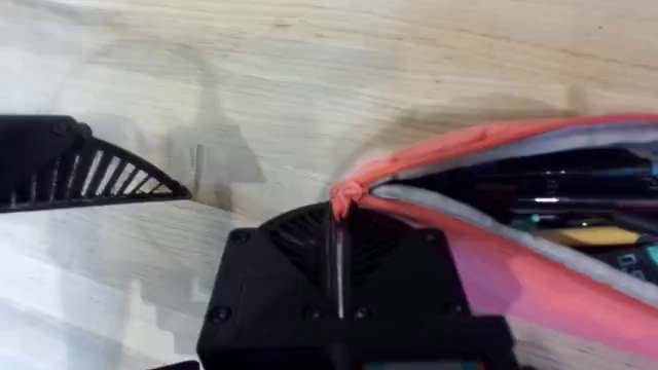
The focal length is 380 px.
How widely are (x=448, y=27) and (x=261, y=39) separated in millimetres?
134

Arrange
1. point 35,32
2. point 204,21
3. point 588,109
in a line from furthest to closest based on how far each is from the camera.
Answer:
point 35,32
point 204,21
point 588,109

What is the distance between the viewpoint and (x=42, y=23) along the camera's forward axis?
1.081 ft

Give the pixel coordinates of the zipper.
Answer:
(348, 193)

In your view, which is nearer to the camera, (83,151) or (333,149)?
(83,151)

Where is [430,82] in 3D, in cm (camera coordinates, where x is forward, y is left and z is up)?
(25.3, -6.5, 6.6)

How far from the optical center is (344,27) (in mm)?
266

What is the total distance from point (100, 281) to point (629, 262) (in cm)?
38.6

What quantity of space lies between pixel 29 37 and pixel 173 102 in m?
0.160

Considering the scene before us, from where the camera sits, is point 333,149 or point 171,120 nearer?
point 333,149

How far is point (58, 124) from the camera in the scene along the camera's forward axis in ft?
0.518

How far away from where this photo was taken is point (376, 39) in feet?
0.855

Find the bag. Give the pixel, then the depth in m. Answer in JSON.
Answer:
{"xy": [535, 278], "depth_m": 0.206}

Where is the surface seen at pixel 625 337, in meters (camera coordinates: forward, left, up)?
(0.208, -0.161, -0.087)

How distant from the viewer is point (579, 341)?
9.26 inches

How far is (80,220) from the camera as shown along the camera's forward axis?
12.79 inches

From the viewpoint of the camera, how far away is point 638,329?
20.5 centimetres

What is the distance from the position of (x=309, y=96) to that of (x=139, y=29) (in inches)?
6.22

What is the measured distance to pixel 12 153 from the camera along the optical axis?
150 millimetres
